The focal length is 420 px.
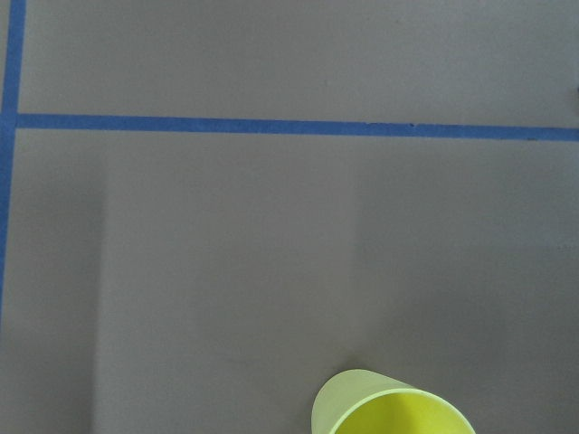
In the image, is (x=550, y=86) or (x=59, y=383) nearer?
(x=59, y=383)

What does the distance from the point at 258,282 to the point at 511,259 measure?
0.157 metres

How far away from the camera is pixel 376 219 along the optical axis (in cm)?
25.6

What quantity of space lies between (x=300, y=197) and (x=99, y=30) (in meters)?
0.158

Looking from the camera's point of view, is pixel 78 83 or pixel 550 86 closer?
pixel 78 83

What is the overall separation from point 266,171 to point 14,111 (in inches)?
5.96

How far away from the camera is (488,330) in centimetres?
25.6

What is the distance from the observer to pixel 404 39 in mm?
269

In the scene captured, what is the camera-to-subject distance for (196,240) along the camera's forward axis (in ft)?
0.808

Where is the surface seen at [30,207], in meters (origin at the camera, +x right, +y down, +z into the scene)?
(-0.149, -0.007, 0.241)

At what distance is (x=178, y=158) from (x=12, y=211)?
9.9cm

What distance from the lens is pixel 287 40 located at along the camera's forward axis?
0.263m

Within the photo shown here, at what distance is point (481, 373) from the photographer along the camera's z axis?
9.97 inches

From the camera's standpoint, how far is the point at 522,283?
0.855 feet

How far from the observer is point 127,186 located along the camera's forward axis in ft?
0.807

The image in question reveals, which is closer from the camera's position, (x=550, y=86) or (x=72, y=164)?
(x=72, y=164)

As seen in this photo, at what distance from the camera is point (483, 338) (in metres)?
0.255

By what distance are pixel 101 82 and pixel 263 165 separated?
4.24 inches

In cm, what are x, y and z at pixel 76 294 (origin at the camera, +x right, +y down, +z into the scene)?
(-12.1, 4.2, 23.8)

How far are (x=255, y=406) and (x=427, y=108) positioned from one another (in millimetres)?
208

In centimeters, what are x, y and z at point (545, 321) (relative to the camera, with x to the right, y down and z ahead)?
(15.9, 6.3, 26.0)
